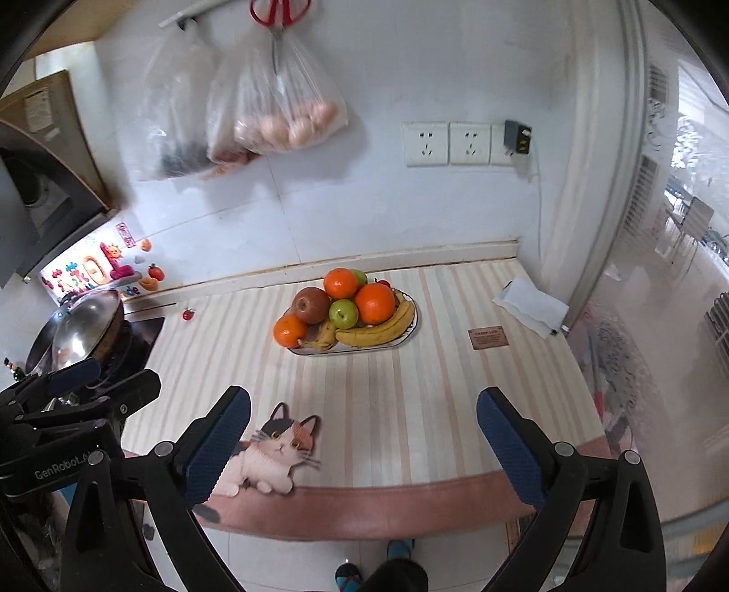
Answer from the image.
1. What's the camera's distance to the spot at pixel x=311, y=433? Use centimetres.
~42.2 cm.
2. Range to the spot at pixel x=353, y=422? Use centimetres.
~42.7 cm.
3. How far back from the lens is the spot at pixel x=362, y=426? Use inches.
~16.5 in.
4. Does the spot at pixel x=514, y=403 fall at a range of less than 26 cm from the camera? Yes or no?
No.
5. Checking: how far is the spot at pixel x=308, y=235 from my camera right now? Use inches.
~23.9 in.
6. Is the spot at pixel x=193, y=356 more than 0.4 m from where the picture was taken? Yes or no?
Yes.
